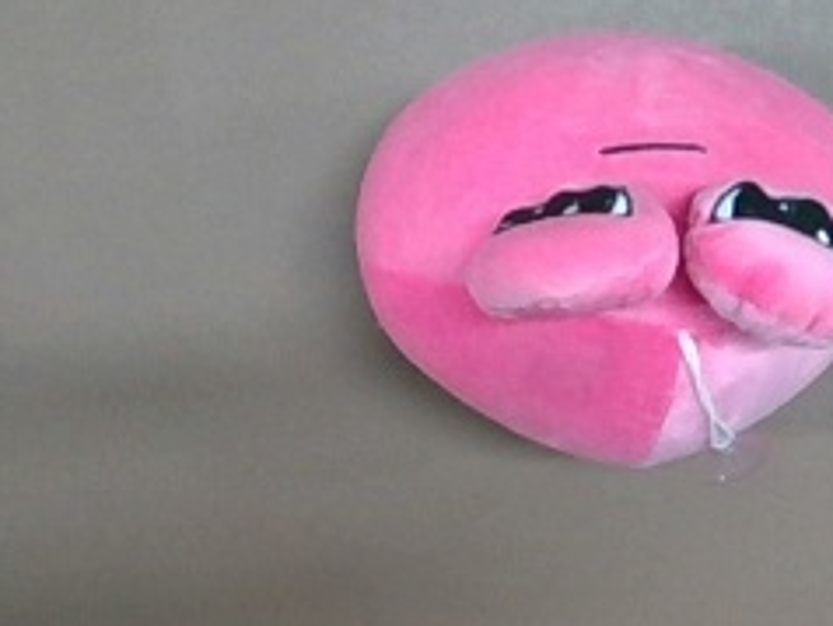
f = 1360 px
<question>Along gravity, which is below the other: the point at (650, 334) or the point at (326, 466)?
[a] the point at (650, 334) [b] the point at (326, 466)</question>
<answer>[b] the point at (326, 466)</answer>
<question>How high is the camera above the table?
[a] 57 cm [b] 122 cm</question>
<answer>[a] 57 cm</answer>
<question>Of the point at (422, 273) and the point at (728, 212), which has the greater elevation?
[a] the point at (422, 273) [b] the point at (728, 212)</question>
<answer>[b] the point at (728, 212)</answer>
